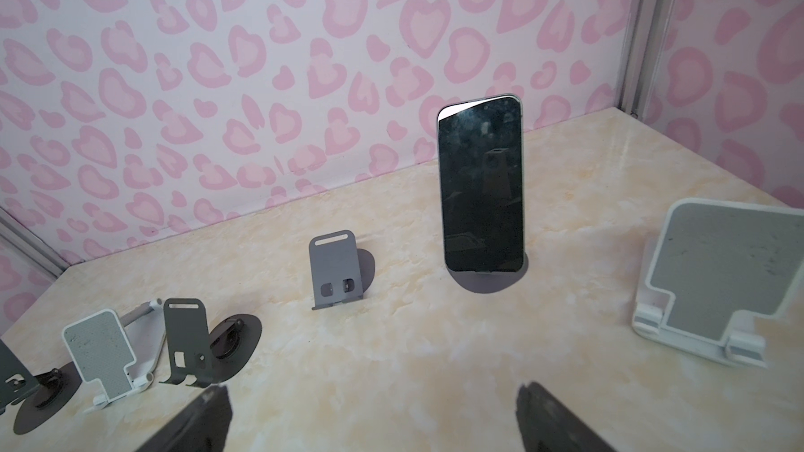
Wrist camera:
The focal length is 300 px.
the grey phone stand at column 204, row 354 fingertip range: 28.3 cm
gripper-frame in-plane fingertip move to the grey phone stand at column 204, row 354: left by 16.8 cm; down by 15.9 cm
